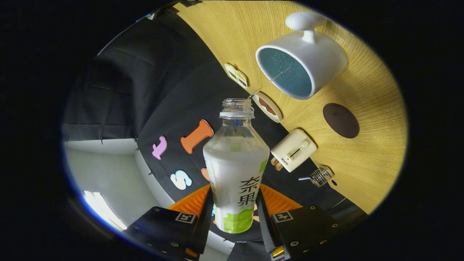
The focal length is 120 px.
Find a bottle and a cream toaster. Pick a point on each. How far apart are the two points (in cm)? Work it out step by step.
Bottle: at (236, 170), depth ≈ 8.7 cm
Cream toaster: at (293, 150), depth ≈ 39.3 cm
Gap across the image ≈ 21.6 cm
Depth gap = 39.3 − 8.7 = 30.6 cm
Straight-line distance = √(gap across the image² + depth gap²) = √(21.6² + 30.6²) = 37.5 cm
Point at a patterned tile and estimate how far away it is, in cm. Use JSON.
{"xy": [236, 76], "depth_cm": 51.4}
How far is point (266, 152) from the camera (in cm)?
9.5
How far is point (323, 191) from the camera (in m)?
0.582
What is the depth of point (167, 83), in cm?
99.0
